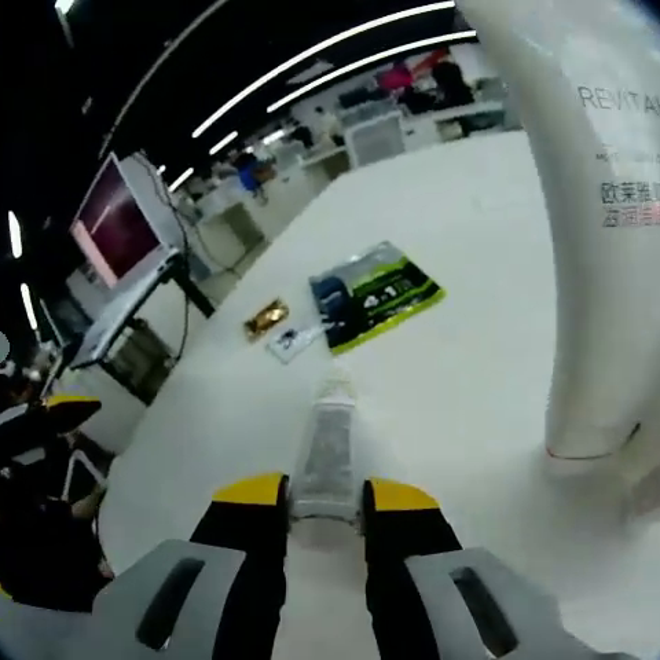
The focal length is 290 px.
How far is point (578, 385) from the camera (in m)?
0.063
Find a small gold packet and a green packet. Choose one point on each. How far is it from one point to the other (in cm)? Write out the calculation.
Small gold packet: pixel (275, 312), depth ≈ 37.0 cm
Green packet: pixel (376, 289), depth ≈ 29.3 cm
Offset in the image plane ≈ 11.8 cm
Depth offset = 37.0 − 29.3 = 7.7 cm
Total distance = √(offset in the image plane² + depth offset²) = √(11.8² + 7.7²) = 14.1 cm
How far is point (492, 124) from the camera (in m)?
1.579
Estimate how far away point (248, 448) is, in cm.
23.0
